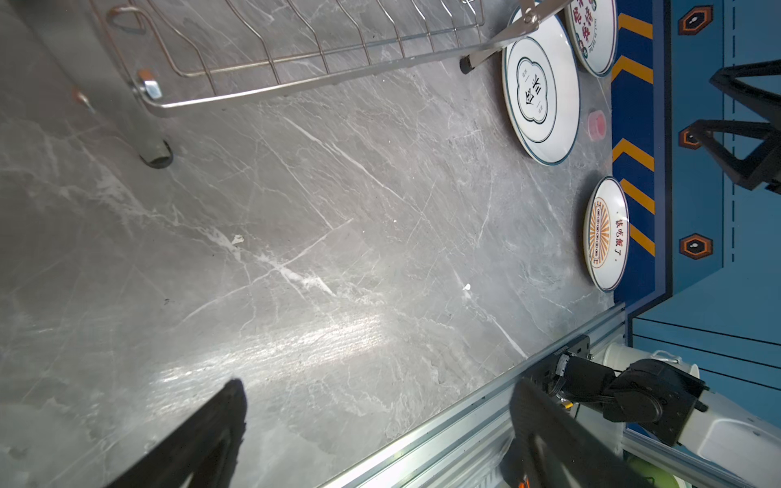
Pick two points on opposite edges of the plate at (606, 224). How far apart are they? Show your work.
Real span ≈ 19.9 cm
Edge pixels: (606, 177), (606, 291)
Apparent span = 291 - 177 = 114 px
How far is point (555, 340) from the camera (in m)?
0.446
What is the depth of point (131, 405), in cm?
16.2
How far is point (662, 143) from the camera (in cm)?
55.0
